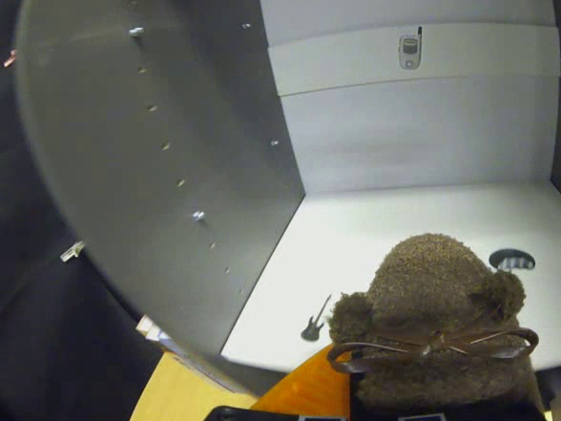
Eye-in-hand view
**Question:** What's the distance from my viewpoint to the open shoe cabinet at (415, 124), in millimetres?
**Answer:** 326 mm

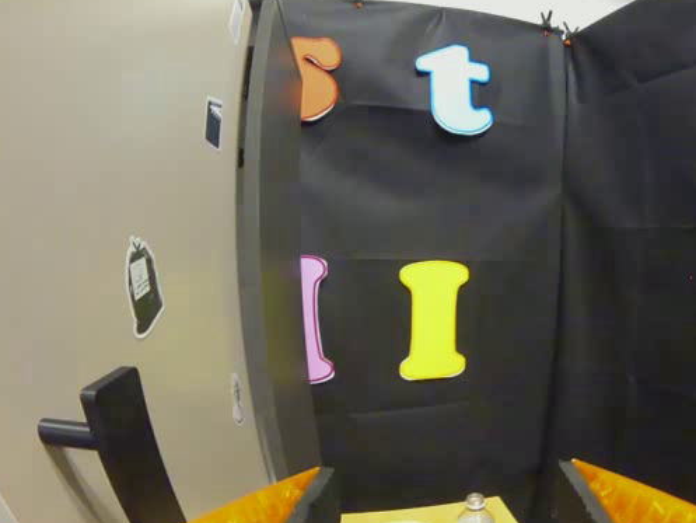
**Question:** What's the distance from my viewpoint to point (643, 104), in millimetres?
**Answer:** 769 mm

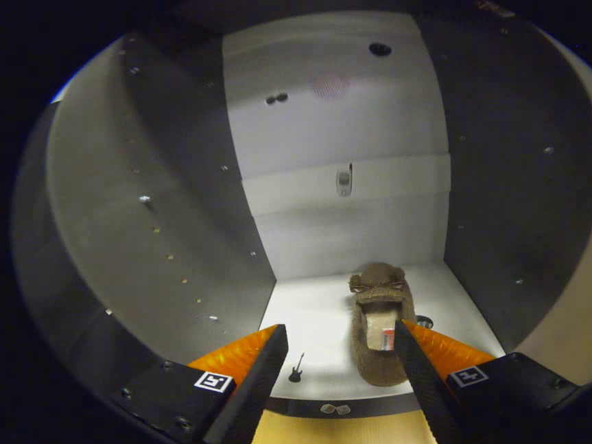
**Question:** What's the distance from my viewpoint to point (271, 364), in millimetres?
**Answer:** 102 mm

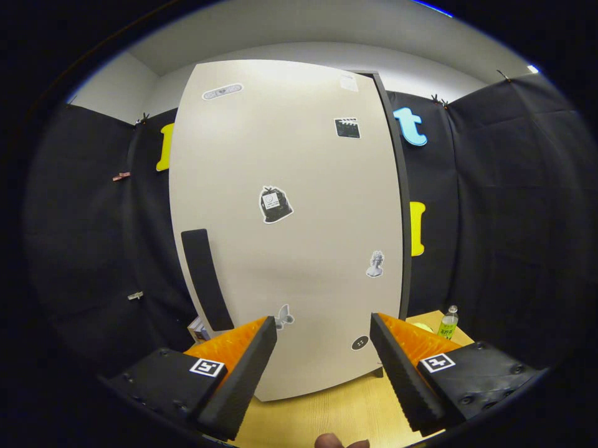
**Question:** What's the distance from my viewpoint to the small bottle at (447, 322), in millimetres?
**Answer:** 449 mm

